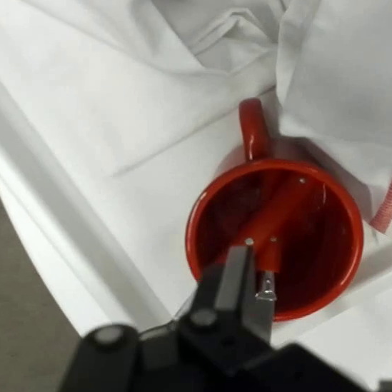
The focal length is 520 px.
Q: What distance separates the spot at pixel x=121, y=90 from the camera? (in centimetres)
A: 32.4 centimetres
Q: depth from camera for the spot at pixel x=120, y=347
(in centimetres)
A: 10.6 centimetres
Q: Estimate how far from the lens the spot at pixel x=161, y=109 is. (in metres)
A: 0.322 metres
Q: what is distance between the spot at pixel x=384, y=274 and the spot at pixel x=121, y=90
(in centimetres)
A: 19.6 centimetres
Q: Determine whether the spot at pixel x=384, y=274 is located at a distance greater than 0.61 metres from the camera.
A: no
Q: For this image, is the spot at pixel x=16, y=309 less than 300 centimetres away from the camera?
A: yes
